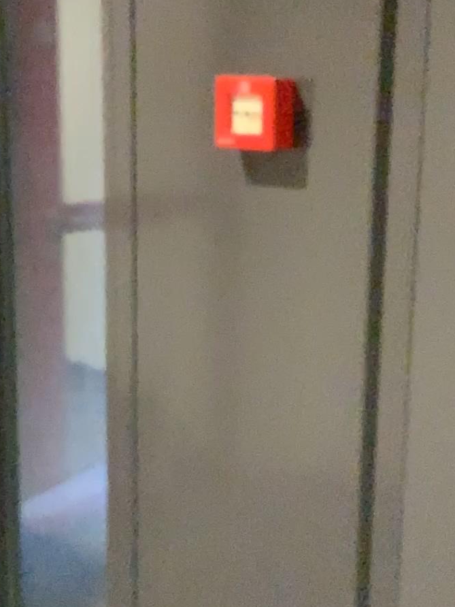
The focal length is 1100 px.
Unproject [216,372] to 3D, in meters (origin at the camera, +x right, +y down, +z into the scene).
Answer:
(-0.01, 0.09, 1.48)

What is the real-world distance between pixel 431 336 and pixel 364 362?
0.09 meters

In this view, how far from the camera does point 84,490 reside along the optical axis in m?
3.50

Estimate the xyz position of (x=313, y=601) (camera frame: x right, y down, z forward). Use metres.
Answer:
(0.11, 0.39, 1.45)

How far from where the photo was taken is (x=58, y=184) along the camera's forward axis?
11.2 ft

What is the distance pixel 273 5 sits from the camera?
134cm

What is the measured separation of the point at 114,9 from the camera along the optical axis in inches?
58.7

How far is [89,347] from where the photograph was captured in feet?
11.7

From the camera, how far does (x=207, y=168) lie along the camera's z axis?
1.44 metres

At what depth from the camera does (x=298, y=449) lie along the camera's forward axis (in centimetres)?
143

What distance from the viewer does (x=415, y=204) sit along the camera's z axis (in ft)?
4.24

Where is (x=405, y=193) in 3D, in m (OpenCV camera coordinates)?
(0.21, -0.13, 1.29)

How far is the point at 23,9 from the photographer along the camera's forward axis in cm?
322
